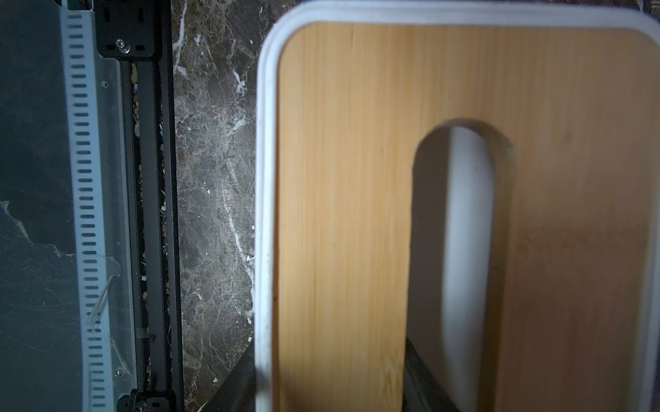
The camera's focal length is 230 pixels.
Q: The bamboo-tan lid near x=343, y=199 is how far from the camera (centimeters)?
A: I'd say 7.3 cm.
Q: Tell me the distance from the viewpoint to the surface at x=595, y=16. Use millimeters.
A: Its depth is about 69 mm.
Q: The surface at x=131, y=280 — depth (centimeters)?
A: About 31.1 cm.
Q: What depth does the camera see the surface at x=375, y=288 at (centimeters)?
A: Estimated at 7.4 cm.
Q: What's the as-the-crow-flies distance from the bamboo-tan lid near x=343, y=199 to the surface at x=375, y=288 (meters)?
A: Best guess: 0.029 m.
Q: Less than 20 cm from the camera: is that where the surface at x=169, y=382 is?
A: No
